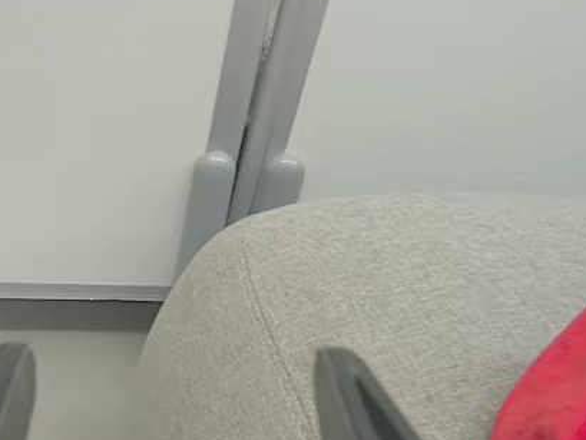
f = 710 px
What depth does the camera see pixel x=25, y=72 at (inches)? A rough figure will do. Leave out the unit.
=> 22
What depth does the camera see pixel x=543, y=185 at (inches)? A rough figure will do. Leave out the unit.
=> 31
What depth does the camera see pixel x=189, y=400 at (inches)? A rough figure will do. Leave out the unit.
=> 13
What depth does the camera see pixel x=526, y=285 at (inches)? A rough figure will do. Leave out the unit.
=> 13
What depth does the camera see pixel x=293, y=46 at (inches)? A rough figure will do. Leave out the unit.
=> 25
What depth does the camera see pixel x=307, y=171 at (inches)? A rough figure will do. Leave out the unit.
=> 28
